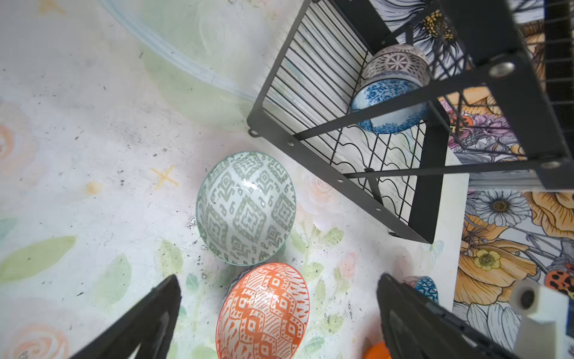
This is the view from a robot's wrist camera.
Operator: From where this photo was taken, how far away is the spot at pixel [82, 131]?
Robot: 7.9 in
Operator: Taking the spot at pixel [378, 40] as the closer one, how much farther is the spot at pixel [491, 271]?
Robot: 8.3 in
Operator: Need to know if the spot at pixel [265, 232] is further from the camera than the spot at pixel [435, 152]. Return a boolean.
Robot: false
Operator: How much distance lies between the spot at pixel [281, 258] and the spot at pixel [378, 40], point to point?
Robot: 16.1 in
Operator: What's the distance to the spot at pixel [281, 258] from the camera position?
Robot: 12.0 in
